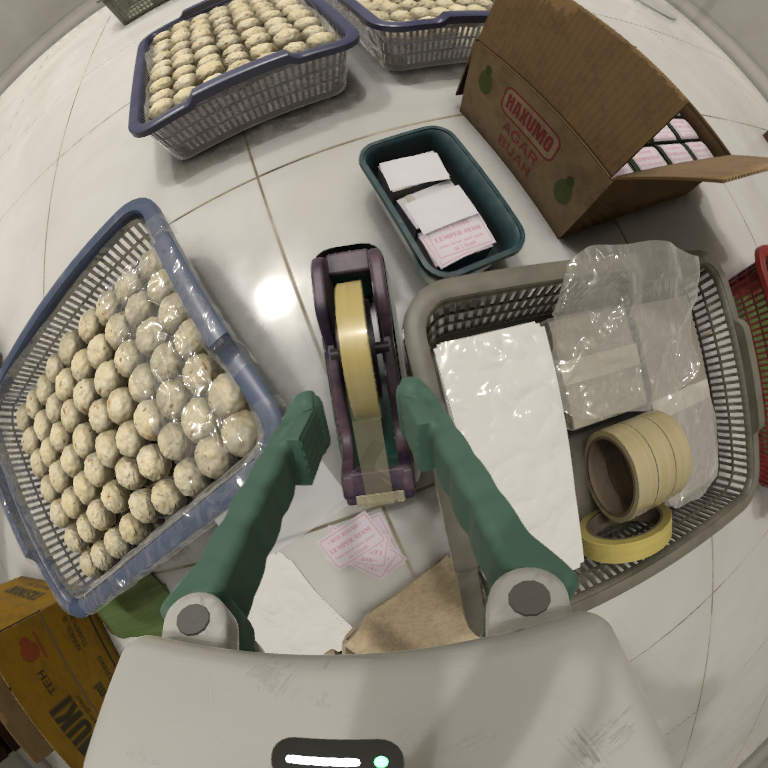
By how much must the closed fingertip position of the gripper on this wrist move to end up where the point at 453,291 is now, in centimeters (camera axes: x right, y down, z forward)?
(6.1, -8.2, 6.5)

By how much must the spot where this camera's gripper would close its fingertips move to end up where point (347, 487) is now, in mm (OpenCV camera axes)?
(-15, 58, 61)

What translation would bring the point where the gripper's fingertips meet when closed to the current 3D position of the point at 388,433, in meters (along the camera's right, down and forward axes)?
(0.015, 0.029, 0.135)

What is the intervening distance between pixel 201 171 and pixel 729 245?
824 mm

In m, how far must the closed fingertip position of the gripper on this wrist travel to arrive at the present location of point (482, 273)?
0.15

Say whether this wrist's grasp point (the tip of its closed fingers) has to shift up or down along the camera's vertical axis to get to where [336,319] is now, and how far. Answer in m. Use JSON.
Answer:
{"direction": "up", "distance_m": 0.055}

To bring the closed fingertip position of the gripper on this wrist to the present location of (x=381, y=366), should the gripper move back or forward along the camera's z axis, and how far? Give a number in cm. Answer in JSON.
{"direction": "forward", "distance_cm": 14.0}

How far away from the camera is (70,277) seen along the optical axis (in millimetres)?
246

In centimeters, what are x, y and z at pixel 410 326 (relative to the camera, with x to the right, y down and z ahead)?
(1.9, -4.0, 23.9)

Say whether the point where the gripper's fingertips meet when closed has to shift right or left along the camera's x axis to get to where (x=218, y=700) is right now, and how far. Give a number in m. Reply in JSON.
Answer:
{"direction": "left", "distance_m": 0.016}

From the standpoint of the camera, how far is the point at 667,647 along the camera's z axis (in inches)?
11.42

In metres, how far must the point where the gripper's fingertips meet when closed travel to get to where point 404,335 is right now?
0.09

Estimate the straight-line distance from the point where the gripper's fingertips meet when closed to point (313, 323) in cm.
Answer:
18.5

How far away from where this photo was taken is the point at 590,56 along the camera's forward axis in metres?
0.15

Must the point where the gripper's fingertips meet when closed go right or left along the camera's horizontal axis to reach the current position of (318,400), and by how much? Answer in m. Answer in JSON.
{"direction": "left", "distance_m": 0.021}

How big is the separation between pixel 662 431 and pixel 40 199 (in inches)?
40.20

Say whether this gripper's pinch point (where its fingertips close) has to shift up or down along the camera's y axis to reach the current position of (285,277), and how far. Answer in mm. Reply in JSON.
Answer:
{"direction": "up", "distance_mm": 126}

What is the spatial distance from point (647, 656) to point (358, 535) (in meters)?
0.49

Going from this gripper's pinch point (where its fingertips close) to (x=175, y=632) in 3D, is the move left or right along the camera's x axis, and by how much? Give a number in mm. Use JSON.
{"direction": "left", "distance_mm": 37}

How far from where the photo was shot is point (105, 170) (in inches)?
14.30
